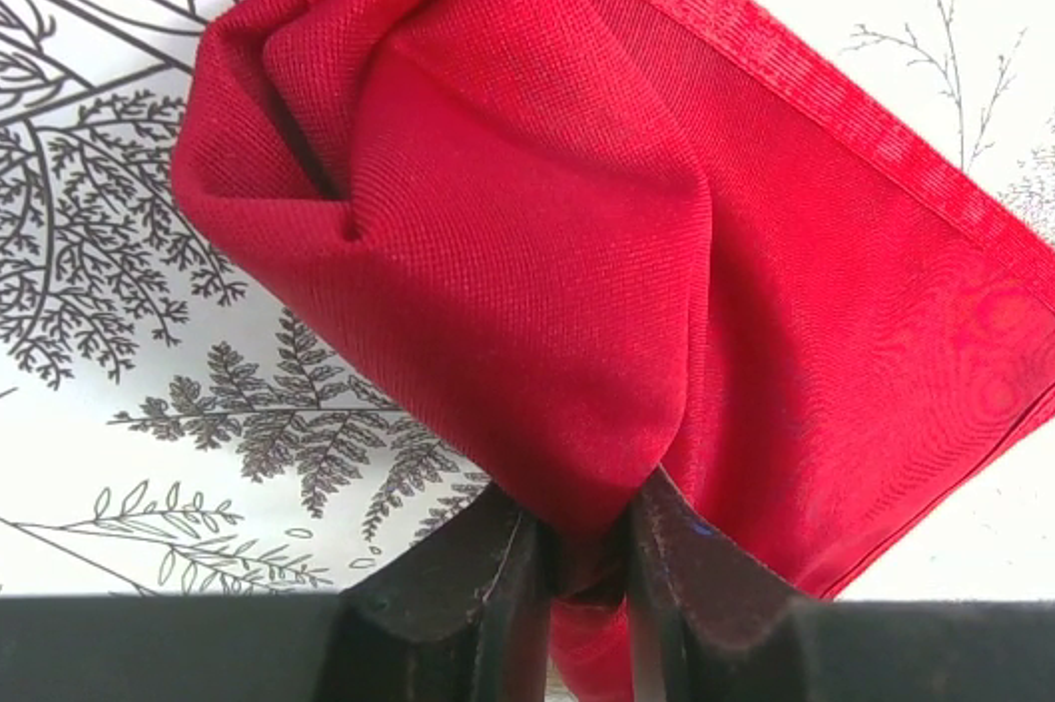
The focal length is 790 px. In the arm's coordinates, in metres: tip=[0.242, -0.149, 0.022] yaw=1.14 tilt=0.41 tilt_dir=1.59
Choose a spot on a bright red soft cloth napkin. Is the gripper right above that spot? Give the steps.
Bright red soft cloth napkin: at (613, 230)
Spot straight below the gripper: (573, 432)
Offset right in the image ≈ 0.002 m
Offset up in the image ≈ 0.054 m
Image right, in the arm's axes = (cos(yaw), sin(yaw)) = (cos(1.14), sin(1.14)) = (0.418, 0.909)
Image up, in the arm's axes = (-sin(yaw), cos(yaw)) = (-0.909, 0.418)
Move = offset right · image right + offset up · image up = 0.002 · (0.418, 0.909) + 0.054 · (-0.909, 0.418) = (-0.048, 0.024) m
New position = tip + move = (0.242, -0.149) + (-0.048, 0.024) = (0.194, -0.125) m
Length of the move = √((-0.048)² + 0.024²) = 0.054 m
Lined up (within 0.02 m)? 0.054 ≥ 0.02, so no
